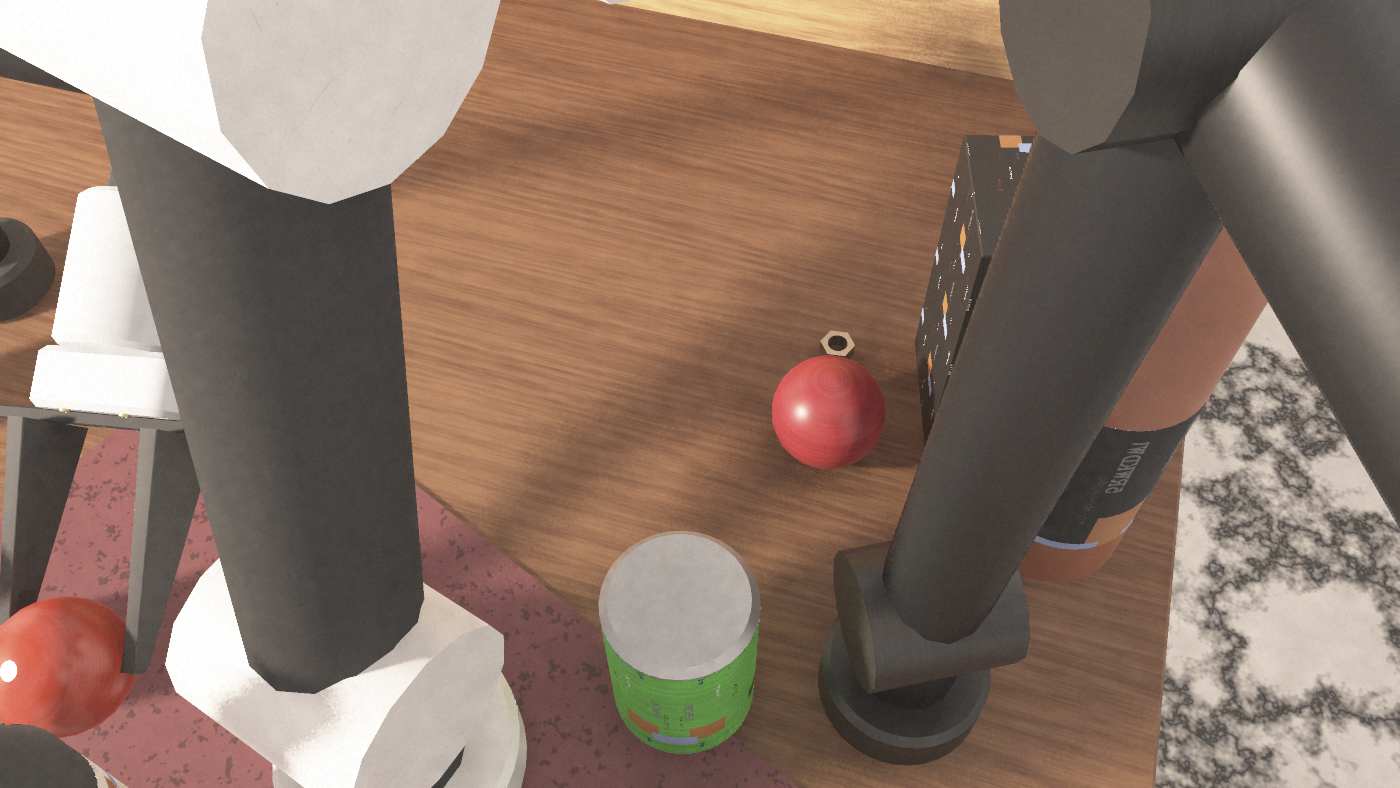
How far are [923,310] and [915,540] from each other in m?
0.30

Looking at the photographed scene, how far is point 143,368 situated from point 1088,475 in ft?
1.46

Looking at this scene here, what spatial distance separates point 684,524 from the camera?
66.9cm

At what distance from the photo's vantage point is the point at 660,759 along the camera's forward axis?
0.59 m

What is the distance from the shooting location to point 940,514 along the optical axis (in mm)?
411

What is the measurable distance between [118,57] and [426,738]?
0.31 meters

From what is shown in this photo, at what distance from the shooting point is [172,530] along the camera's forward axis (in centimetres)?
52.8

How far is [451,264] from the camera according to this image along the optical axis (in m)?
0.79

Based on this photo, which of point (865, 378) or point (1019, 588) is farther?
point (865, 378)

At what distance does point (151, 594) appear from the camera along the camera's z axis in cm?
51.9

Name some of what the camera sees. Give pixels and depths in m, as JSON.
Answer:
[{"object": "nut", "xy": [837, 340], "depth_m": 0.741}, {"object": "ball", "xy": [828, 412], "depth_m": 0.641}]

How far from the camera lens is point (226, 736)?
59.7 centimetres

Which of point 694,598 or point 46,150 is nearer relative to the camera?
point 694,598

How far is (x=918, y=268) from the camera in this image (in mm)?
782

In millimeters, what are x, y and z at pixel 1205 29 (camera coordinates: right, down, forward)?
(89, -64, 202)

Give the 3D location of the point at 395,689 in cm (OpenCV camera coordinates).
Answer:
(-11.3, 11.0, 42.5)

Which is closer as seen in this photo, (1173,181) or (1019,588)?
(1173,181)

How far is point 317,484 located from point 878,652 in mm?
255
